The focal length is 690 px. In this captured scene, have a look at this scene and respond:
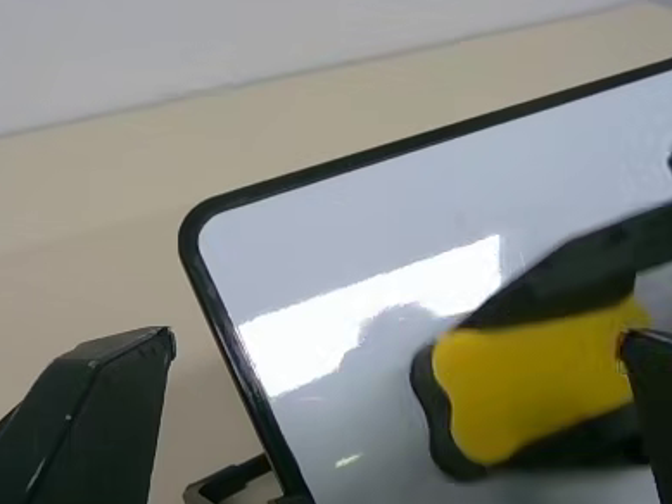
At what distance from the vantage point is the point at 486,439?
143 millimetres

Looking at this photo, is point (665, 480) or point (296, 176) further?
point (296, 176)

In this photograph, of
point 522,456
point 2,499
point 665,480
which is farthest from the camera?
point 522,456

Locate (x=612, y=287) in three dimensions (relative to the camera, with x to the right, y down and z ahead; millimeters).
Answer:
(64, 8, 157)

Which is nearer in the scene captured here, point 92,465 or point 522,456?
point 92,465

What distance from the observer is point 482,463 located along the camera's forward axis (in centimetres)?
14.2

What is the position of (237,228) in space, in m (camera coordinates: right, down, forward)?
(-0.023, -0.005, 0.163)

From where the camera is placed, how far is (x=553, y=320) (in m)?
0.155

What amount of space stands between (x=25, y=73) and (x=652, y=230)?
16.02 inches

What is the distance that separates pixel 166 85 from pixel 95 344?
1.410ft

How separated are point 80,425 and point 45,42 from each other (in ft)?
1.406

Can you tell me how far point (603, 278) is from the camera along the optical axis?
0.156 metres

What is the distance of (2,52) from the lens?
42.7cm

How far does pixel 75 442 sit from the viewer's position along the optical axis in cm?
6.7

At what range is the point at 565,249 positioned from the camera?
0.518ft

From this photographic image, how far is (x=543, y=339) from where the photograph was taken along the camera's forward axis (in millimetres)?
153
